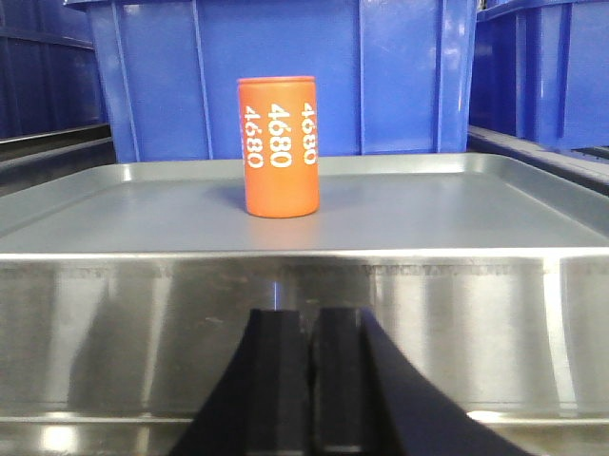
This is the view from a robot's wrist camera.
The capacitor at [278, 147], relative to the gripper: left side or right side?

Going by the photo, left.

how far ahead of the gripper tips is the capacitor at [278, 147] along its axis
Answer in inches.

The capacitor at [278, 147] is 6 inches ahead.

